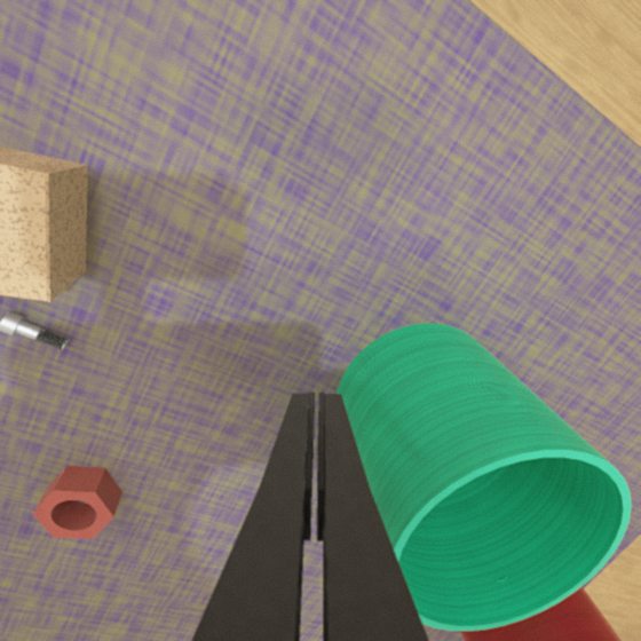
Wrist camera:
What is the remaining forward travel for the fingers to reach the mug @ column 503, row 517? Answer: 2.3 inches
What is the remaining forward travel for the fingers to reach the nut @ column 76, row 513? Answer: 3.0 inches
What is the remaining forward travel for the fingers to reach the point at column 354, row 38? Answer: 3.8 inches
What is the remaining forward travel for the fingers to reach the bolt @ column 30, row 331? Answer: 2.8 inches
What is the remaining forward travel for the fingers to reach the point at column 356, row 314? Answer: 4.0 inches
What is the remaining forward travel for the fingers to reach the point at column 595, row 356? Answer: 5.0 inches
